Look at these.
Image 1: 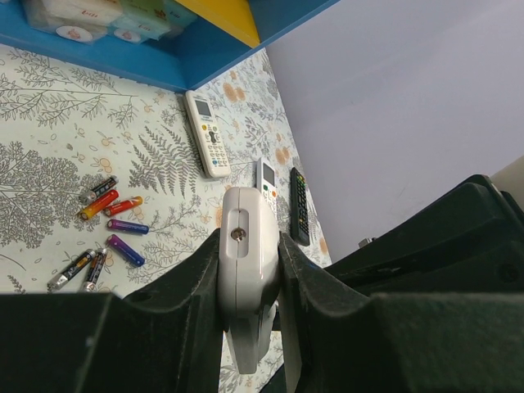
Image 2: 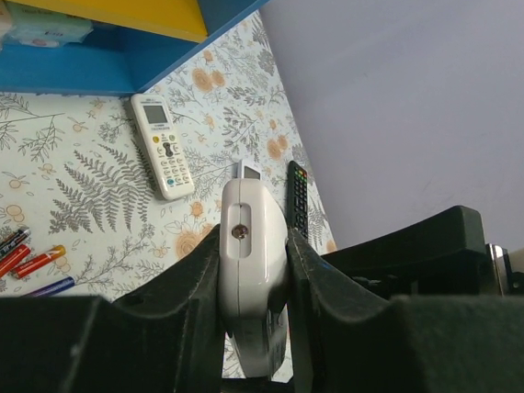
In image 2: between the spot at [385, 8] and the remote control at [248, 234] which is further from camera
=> the spot at [385, 8]
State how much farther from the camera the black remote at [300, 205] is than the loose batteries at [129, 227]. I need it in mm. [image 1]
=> about 352 millimeters
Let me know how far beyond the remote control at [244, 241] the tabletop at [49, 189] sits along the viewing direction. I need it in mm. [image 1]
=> about 173 millimeters
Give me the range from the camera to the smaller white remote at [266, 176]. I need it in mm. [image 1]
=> about 584 millimeters
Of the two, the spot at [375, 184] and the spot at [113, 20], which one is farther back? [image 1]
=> the spot at [375, 184]
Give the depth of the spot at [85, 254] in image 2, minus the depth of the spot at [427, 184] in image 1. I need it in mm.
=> -360 millimeters
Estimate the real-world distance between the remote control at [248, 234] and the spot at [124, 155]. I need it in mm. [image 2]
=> about 346 millimeters
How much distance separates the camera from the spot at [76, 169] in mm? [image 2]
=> about 363 millimeters
